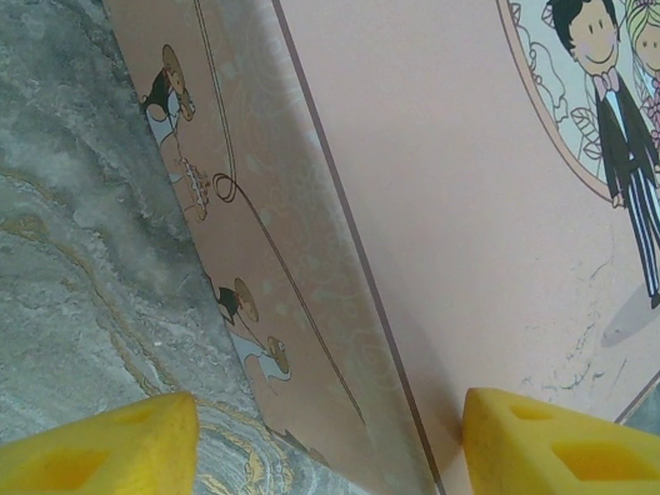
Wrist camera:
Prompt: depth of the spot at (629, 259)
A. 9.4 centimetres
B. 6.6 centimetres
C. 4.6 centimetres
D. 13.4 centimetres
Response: D.

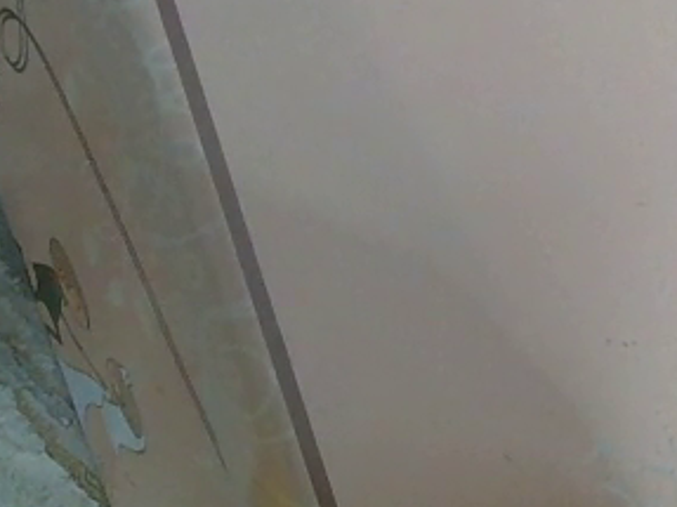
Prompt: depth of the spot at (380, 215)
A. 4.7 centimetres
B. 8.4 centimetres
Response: B.

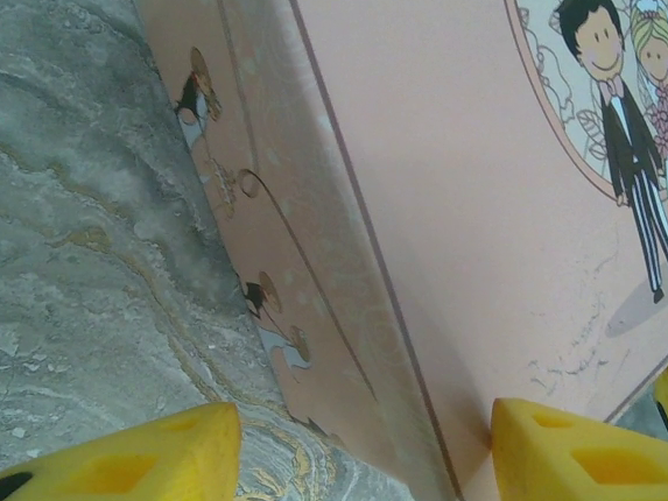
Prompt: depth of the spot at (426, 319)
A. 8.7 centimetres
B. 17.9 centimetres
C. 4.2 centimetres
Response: A.

